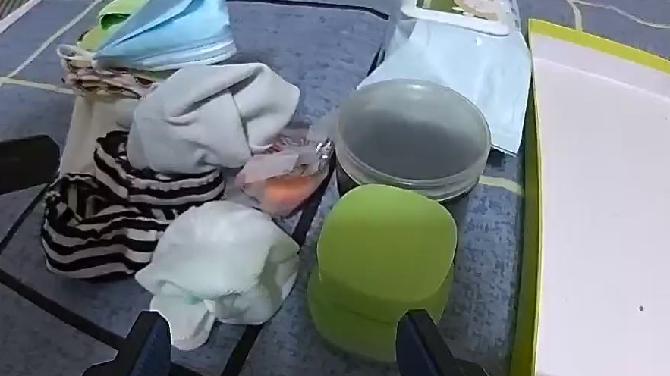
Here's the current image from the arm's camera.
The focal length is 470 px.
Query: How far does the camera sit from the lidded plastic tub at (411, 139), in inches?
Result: approx. 7.7 in
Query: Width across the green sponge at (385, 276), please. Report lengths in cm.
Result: approx. 4.8 cm
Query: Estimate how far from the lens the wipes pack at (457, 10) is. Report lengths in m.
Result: approx. 0.236 m
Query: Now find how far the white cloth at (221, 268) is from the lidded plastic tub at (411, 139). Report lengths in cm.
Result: approx. 9.7 cm
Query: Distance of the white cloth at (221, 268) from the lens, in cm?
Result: approx. 17.9 cm
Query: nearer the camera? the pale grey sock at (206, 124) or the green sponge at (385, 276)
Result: the green sponge
